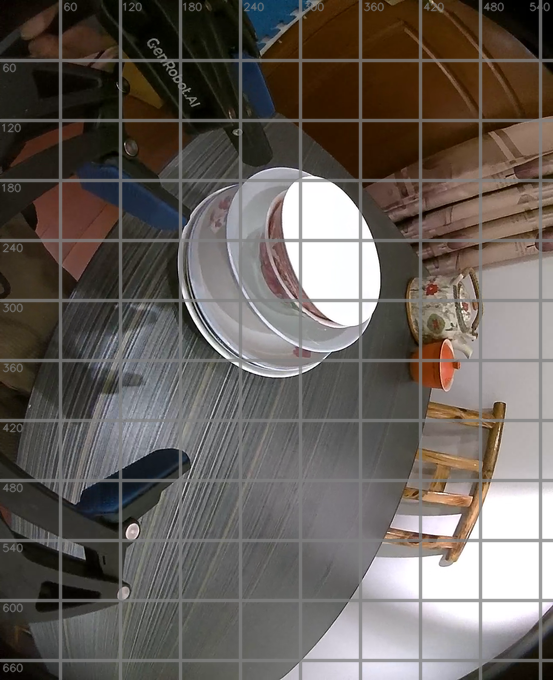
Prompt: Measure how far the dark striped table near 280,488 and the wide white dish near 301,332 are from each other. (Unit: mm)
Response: 186 millimetres

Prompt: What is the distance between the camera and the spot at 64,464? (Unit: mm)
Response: 148 millimetres

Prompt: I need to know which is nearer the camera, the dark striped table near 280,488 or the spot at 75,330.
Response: The spot at 75,330

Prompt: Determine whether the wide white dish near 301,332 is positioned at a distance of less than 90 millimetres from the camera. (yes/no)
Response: No

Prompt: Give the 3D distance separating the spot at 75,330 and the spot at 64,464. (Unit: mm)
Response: 110 millimetres

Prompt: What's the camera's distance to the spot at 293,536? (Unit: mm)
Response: 260 millimetres

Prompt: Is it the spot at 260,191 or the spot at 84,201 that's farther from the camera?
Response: The spot at 84,201

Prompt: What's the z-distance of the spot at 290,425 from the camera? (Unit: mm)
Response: 267 millimetres

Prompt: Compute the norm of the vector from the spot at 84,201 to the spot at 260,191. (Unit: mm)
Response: 758 millimetres

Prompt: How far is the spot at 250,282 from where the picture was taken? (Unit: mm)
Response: 164 millimetres

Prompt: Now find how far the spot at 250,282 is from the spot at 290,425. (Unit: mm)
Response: 167 millimetres

